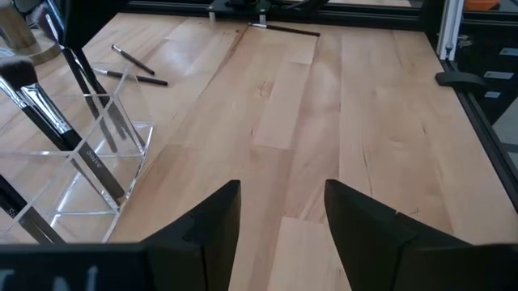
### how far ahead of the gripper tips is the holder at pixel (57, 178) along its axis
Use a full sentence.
Looking down the gripper's axis, the fingertips are behind the holder at pixel (57, 178) by 5.3 in.

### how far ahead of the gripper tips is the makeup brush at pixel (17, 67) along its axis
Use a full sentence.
Looking down the gripper's axis, the fingertips are behind the makeup brush at pixel (17, 67) by 4.5 in.

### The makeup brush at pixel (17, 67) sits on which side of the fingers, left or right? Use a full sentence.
To bring the tool in line with the makeup brush at pixel (17, 67), nudge it left.

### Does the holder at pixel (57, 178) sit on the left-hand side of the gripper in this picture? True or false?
true

